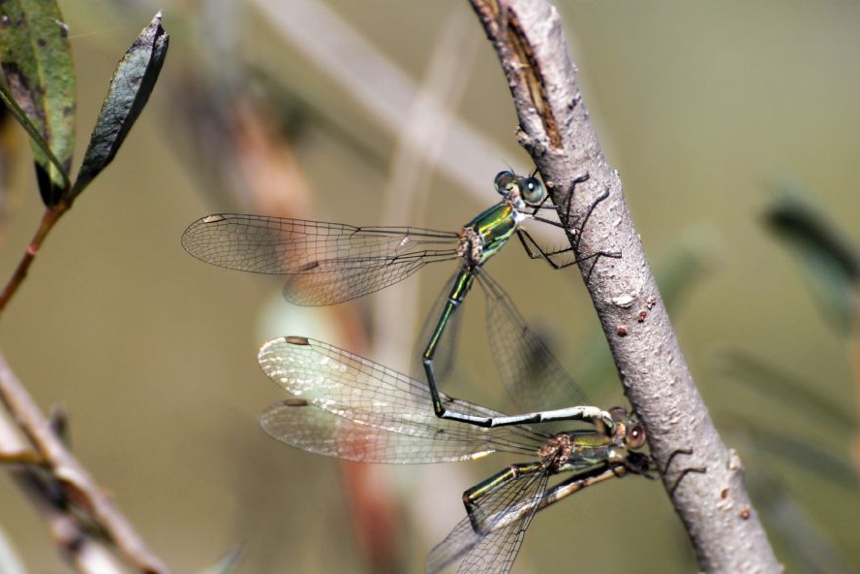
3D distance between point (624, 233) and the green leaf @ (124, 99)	4 cm.
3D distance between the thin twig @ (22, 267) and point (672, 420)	5 cm.
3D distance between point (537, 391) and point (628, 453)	2 cm.
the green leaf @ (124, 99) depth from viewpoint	9 cm.
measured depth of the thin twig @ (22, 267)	10 cm.
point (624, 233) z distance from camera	9 cm.
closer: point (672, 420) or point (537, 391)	Point (672, 420).
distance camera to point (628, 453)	11 cm.
